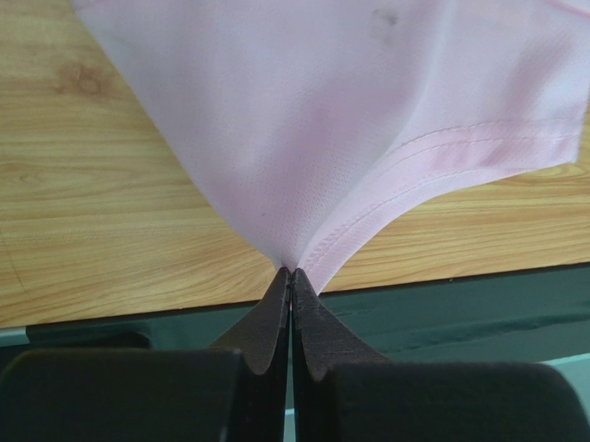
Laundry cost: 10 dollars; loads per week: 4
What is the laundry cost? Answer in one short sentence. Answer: The laundry cost is 10 dollars.
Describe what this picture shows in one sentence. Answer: A dark gripper is at a piece of light pink fabric with a stitched hem, lying on a wooden surface with a dark green strip along its edge.
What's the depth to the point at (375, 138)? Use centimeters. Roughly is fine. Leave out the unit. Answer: 16
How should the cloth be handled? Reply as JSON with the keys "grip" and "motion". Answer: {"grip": "pinch a single edge or corner firmly", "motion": "lift slowly so it doesn't slip or bunch up"}
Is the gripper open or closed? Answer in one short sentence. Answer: The gripper is closed, with its fingertips together.
